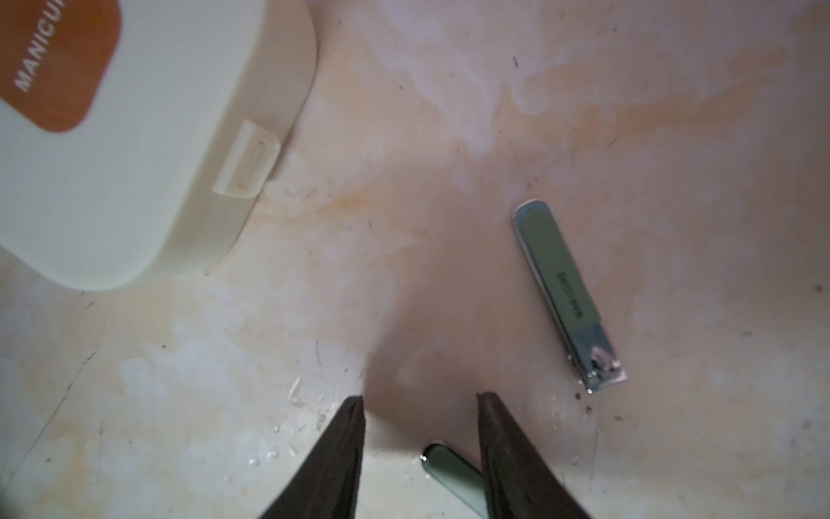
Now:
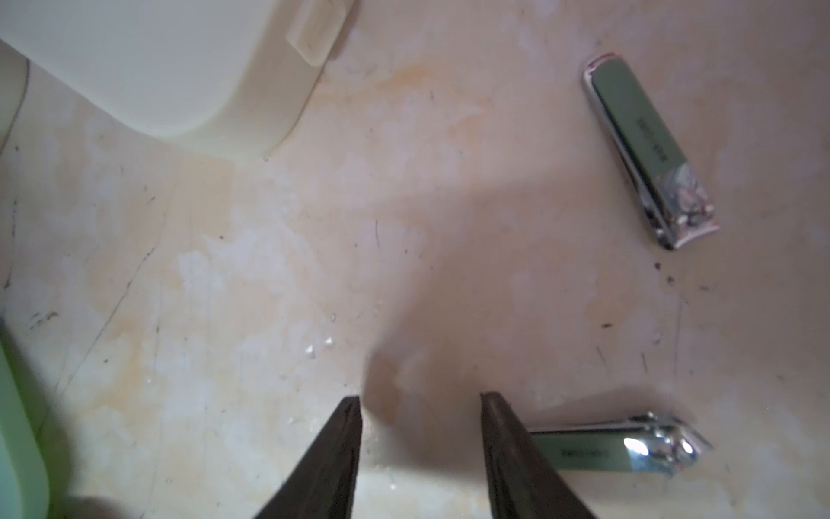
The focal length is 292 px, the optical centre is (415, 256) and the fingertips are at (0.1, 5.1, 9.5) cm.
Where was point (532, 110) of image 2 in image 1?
[465, 245]
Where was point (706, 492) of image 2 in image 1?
out of view
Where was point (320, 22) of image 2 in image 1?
[252, 162]
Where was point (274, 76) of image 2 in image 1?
[204, 221]
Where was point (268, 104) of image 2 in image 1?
[202, 238]
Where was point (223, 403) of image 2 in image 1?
[170, 503]
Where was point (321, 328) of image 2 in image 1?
[265, 437]
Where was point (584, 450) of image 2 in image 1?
out of view
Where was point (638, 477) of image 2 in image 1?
out of view
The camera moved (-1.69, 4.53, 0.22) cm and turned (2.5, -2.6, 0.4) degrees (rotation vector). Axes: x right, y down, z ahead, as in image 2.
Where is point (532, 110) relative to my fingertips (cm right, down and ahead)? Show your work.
Match in image 1: (465, 245)
Lens distortion: small
Corrected for the turn = (465, 245) rotated by (-2.5, 2.6, -0.4) degrees = (479, 257)
Shift in y = 257 - 110 = 147 px
Pixels from centre = 257 - 256 = 1 px
Depth = (focal length × move down - pixels from centre × move ahead) / shift = (292 × 4.53 - 1 × 0.22) / 147 = (1322.76 - 0.22) / 147 = 1322.54 / 147 = 9.0 cm
Right of the camera ≈ 3.6 cm
Down from the camera ≈ -4.2 cm
From the fingertips = (right, down, depth) - fingertips = (3.6, -4.2, 9.0) - (0.1, 5.1, 9.5) = (3.5, -9.3, -0.5) cm
Would the fingertips close on that exact spot? no
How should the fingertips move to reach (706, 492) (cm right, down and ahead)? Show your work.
Match in image 1: out of view, so can't triangulate
Depth by eye ≈ 9.1 cm
Right of the camera ≈ 9.2 cm
Down from the camera ≈ 6.9 cm
From the fingertips = (right, down, depth) - fingertips = (9.2, 6.9, 9.1) - (0.1, 5.1, 9.5) = (9.1, 1.8, -0.4) cm
Would the fingertips close on that exact spot? no
